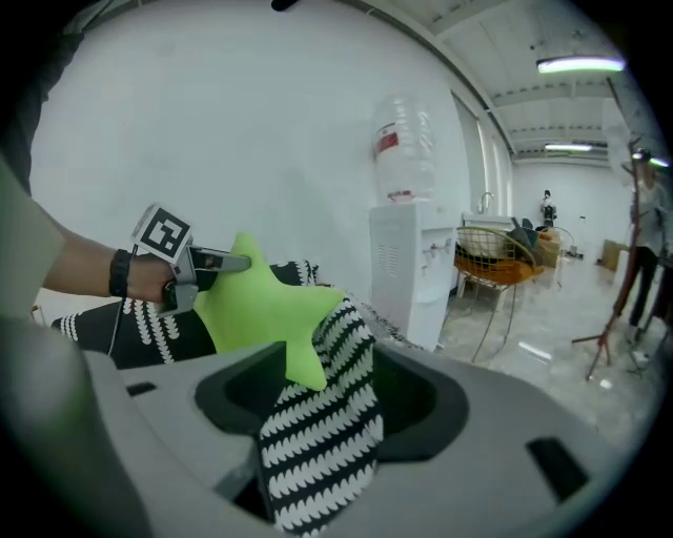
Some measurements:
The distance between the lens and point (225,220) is fifty-one centimetres.
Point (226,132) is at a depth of forty-three centimetres.
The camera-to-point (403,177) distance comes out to fifty-six centimetres.
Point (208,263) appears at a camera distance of twenty-two centimetres.
